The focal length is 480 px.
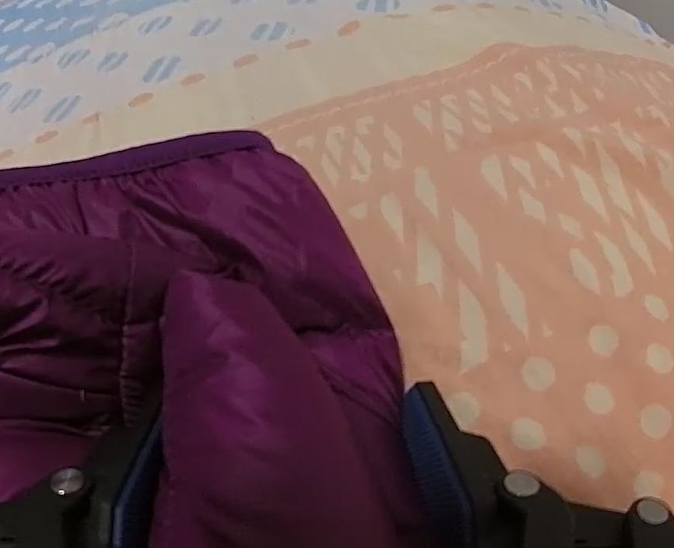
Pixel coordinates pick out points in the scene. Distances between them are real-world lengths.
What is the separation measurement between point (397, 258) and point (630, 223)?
0.289 ft

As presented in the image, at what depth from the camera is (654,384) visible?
111 millimetres

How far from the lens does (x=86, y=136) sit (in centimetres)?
22.1

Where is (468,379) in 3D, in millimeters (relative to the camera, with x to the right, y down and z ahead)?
(35, 27, 120)

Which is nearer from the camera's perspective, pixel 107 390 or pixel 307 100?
pixel 107 390

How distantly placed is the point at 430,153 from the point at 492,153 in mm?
25

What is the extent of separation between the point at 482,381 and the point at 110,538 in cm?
9.5

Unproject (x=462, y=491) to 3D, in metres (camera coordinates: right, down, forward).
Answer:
(0.022, 0.037, 0.075)

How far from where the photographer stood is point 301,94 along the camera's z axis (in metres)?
0.217

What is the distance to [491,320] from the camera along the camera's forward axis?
0.131 m

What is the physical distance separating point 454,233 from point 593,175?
0.221ft

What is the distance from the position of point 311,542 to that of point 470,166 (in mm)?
146

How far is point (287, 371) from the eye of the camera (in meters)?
0.087

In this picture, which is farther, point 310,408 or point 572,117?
point 572,117

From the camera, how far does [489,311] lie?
0.435 feet

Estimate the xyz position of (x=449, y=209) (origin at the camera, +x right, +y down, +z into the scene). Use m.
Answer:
(0.039, -0.022, 0.160)

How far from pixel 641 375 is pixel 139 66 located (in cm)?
30.6

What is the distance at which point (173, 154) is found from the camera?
135mm

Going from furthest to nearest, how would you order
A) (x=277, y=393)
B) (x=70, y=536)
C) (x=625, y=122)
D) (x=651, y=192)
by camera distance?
(x=625, y=122) → (x=651, y=192) → (x=277, y=393) → (x=70, y=536)

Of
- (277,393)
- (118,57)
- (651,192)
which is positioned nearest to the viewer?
(277,393)

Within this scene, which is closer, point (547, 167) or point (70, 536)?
point (70, 536)

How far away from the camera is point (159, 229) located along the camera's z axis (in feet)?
0.400

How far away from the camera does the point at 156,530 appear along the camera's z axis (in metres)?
0.071
